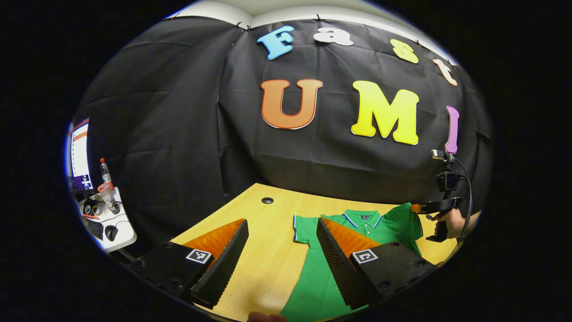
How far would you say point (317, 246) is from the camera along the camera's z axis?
337mm

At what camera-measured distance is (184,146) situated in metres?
0.537

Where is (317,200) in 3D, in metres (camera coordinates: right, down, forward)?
(0.143, 0.186, 0.615)

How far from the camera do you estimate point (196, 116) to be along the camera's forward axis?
54.9cm

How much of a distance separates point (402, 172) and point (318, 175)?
413 mm

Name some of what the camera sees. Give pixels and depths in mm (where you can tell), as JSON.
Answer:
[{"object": "bottle", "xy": [106, 172]}, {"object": "lit screen", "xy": [80, 154]}, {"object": "small white side table", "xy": [111, 228]}, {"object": "green polo shirt", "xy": [313, 277]}, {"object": "pale wooden table", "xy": [267, 251], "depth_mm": 317}]

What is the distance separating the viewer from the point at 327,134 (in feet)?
1.918

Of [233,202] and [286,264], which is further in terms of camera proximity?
[233,202]

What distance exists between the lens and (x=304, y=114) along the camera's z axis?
0.595 m

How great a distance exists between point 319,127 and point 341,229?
1.778 feet

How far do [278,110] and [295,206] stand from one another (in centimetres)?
49.0

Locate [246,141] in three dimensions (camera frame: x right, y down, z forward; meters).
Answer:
(-0.196, -0.126, 0.686)

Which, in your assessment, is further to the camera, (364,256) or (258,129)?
(258,129)

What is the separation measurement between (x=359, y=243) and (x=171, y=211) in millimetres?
794

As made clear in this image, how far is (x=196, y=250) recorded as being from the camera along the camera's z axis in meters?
0.065

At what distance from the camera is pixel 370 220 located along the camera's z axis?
1.407 ft

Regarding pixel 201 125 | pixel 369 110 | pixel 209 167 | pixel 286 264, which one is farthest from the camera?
pixel 209 167

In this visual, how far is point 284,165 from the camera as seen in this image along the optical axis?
0.676 metres
